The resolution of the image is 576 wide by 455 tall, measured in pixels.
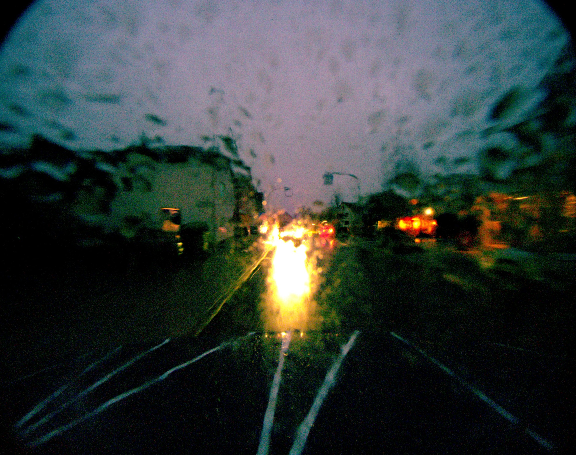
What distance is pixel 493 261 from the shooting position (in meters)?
5.50

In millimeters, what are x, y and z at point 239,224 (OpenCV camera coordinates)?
(-6796, -737, 27576)

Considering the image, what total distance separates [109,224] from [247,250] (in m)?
10.6

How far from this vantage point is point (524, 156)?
909 cm

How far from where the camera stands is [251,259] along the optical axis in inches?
403

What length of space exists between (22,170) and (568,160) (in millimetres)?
23128

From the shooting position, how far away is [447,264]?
824 cm

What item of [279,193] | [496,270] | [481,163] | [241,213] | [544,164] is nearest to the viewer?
[496,270]

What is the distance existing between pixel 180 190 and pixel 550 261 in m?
17.6

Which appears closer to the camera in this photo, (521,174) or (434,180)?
(521,174)

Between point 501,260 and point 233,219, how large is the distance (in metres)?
21.2

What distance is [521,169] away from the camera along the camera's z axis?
357 inches

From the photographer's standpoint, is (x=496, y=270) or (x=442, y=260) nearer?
(x=496, y=270)

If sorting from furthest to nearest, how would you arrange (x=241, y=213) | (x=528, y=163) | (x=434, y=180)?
(x=434, y=180) > (x=241, y=213) > (x=528, y=163)

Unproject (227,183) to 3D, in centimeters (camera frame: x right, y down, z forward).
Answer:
(-593, -448, 1959)

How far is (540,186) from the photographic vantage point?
863 cm

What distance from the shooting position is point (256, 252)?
1336 centimetres

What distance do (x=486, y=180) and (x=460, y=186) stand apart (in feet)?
112

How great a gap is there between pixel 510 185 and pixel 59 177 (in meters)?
27.9

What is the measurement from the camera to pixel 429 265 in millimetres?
8320

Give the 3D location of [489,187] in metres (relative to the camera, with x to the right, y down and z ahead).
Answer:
(10.07, -2.12, 10.16)

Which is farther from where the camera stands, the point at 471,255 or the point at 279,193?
the point at 279,193

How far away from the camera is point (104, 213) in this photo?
14.4 m
